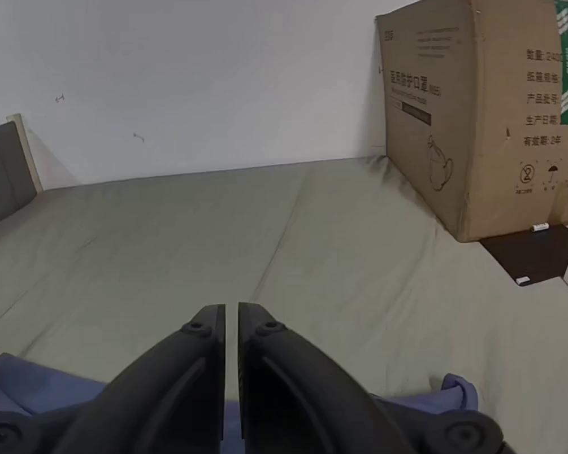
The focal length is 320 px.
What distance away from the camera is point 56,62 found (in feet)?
3.044

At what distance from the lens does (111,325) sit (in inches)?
18.91

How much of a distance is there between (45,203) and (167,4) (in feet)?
2.972

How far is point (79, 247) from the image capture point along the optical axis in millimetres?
712

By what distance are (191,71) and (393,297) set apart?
3.138ft

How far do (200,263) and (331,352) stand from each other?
32.9cm

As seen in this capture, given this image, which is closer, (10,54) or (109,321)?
(109,321)

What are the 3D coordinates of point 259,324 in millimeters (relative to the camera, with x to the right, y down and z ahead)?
(-7, 30, 97)

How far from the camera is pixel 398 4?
35.15 inches

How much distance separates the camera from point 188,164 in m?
1.162

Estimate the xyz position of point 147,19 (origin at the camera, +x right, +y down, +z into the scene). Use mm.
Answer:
(-464, -725, 887)

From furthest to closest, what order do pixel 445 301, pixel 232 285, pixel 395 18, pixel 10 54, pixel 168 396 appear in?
pixel 10 54 → pixel 395 18 → pixel 232 285 → pixel 445 301 → pixel 168 396

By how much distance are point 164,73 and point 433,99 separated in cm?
88.0

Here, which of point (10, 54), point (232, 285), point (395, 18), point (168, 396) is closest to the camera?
point (168, 396)

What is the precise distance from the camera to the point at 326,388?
7.0cm

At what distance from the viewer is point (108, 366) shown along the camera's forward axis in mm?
405

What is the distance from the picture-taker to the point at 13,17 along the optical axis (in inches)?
31.45

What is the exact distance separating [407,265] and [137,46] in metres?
1.094

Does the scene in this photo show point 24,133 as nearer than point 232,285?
No

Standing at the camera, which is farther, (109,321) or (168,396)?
(109,321)

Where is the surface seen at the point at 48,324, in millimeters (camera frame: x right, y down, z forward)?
(-416, 198, 467)

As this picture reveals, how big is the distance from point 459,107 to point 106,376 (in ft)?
2.518

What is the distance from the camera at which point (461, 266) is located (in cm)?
55.2
